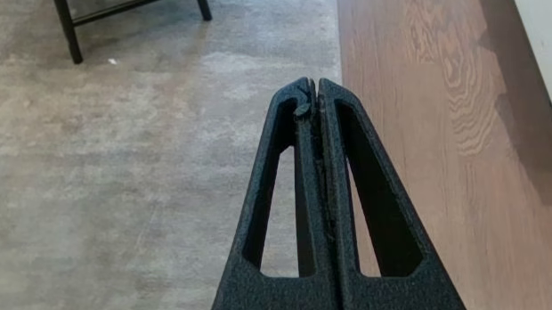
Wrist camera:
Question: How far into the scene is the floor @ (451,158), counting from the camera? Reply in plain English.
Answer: About 138 centimeters from the camera.

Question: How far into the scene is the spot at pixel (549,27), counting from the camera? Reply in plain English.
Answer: About 133 centimeters from the camera.

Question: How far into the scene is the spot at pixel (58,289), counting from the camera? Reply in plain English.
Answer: About 123 centimeters from the camera.

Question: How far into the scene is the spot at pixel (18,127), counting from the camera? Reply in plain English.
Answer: About 150 centimeters from the camera.

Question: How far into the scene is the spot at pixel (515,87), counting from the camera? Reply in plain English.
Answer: About 150 centimeters from the camera.

